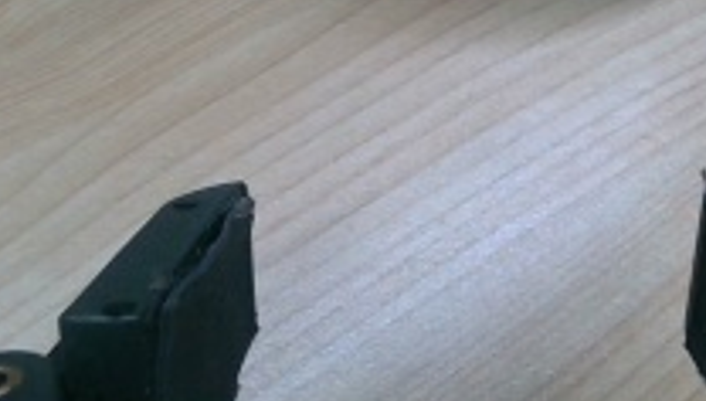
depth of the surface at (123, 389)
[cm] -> Looks like 7.0 cm.
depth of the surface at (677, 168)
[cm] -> Looks like 14.9 cm.
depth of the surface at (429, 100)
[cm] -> Looks like 16.3 cm.
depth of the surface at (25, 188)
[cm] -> Looks like 15.6 cm.
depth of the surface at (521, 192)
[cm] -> Looks like 14.8 cm.
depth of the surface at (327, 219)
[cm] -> Looks like 14.7 cm.
